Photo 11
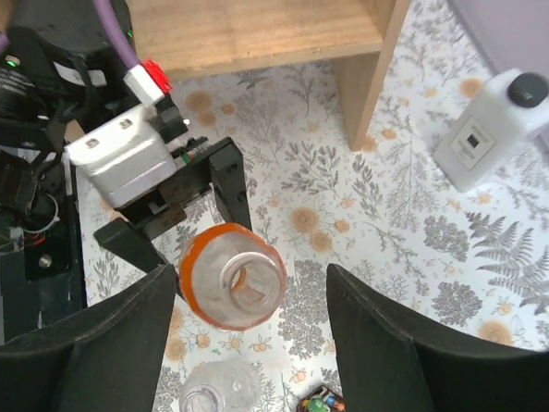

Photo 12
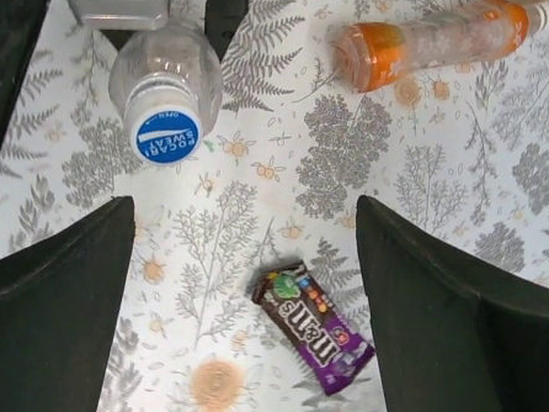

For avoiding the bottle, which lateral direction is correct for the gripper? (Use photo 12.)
Left
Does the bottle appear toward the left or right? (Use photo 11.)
Right
